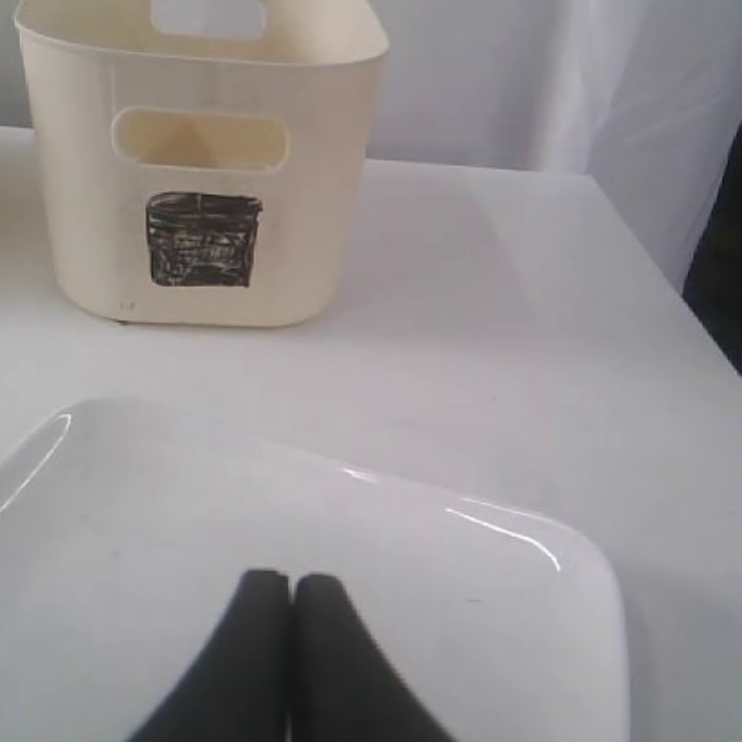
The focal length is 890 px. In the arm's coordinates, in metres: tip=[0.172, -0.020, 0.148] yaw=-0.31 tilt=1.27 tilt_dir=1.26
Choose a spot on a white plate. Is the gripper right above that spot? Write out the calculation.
White plate: at (80, 597)
Going straight down, the gripper lands: below the picture
Offset right in the picture ≈ -0.070 m
Offset up in the picture ≈ 0.138 m
Picture right, in the arm's axes = (cos(yaw), sin(yaw)) = (cos(-0.31), sin(-0.31)) = (0.952, -0.305)
Picture up, in the arm's axes = (-sin(yaw), cos(yaw)) = (0.305, 0.952)
Move = offset right × picture right + offset up × picture up = -0.070 × (0.952, -0.305) + 0.138 × (0.305, 0.952) = (-0.025, 0.153) m
Goal = tip + move = (0.172, -0.020) + (-0.025, 0.153) = (0.147, 0.133) m
Length of the move = √((-0.025)² + 0.153²) = 0.155 m
Lined up (within 0.02 m)? 0.155 ≥ 0.02, so no
